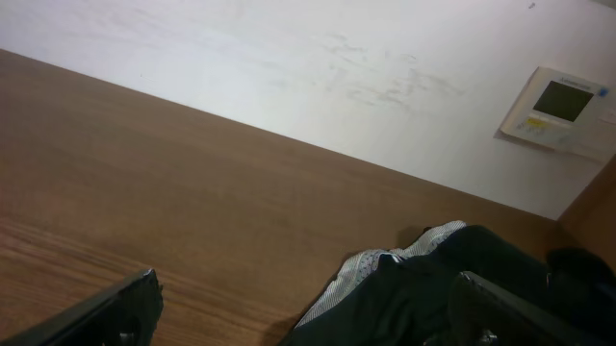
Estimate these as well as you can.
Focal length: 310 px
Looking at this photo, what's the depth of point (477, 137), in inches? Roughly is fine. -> ~24in
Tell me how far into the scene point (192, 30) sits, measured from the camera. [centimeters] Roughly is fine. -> ~56cm
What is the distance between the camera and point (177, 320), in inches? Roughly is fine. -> ~10in
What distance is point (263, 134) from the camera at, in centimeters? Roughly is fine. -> ~62cm
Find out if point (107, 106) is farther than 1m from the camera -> No
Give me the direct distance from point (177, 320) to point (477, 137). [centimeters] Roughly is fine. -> ~61cm
